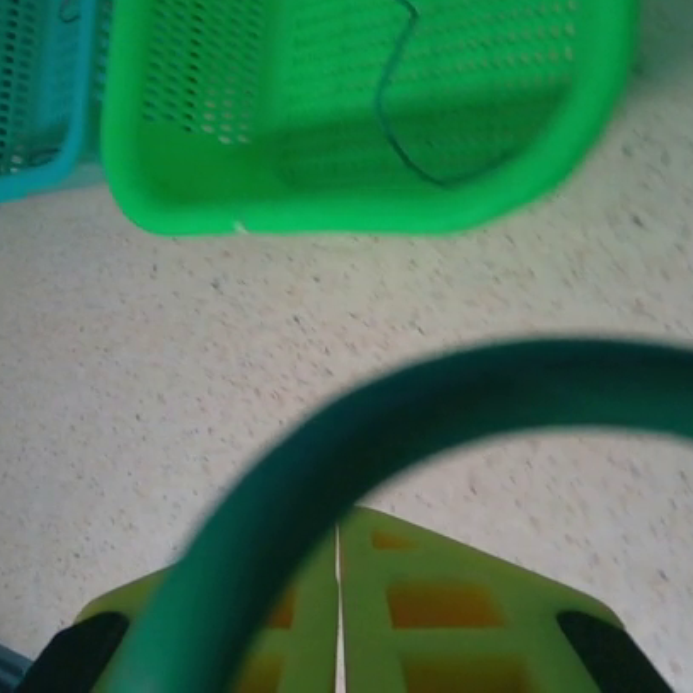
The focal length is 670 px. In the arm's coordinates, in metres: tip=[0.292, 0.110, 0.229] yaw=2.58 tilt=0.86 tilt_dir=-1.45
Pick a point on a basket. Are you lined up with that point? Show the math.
Basket: at (261, 24)
Where the gripper would land if lowered vertically: (659, 446)
Gap right in the picture ~ -0.195 m
Gap up in the picture ~ 0.247 m
Picture right, in the arm's axes = (cos(yaw), sin(yaw)) = (cos(2.58), sin(2.58)) = (-0.846, 0.533)
Picture up, in the arm's axes = (-sin(yaw), cos(yaw)) = (-0.533, -0.846)
Move = gap right * picture right + gap up * picture up = -0.195 * (-0.846, 0.533) + 0.247 * (-0.533, -0.846) = (0.033, -0.313) m
Goal = tip + move = (0.292, 0.110) + (0.033, -0.313) = (0.325, -0.203) m
Length of the move = sqrt(0.033**2 + (-0.313)**2) = 0.315 m
Lined up (within 0.02 m)? 0.315 >= 0.02, so no
